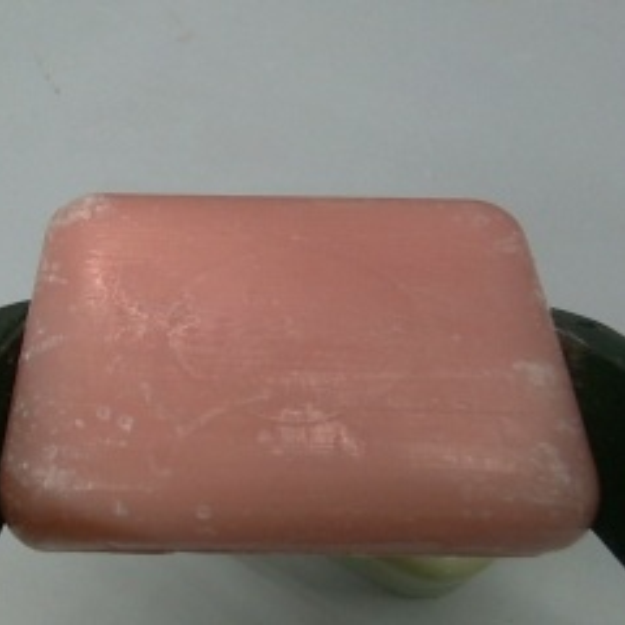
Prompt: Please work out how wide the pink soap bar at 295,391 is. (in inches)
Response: around 1.9 in

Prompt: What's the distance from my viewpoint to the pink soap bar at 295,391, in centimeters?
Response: around 7.0 cm

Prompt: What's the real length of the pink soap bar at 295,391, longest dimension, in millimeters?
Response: around 71 mm

